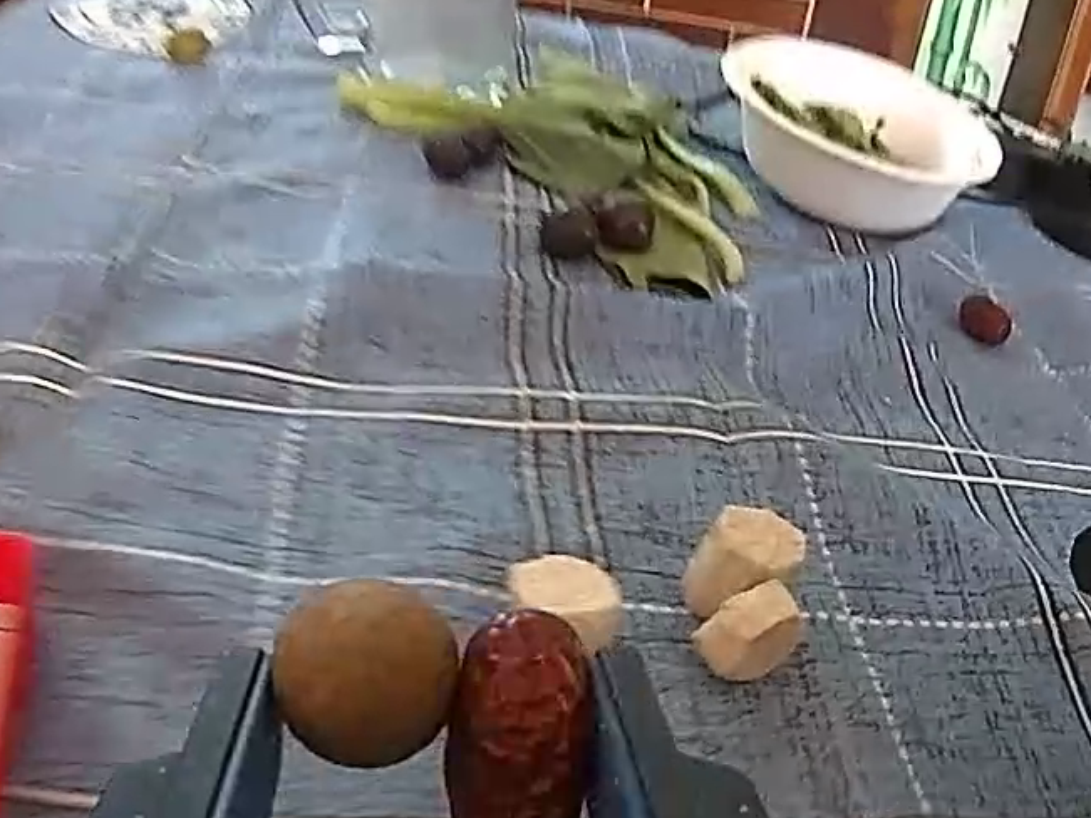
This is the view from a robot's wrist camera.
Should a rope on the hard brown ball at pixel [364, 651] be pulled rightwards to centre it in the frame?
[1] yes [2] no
1

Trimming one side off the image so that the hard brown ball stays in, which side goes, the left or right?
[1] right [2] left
1

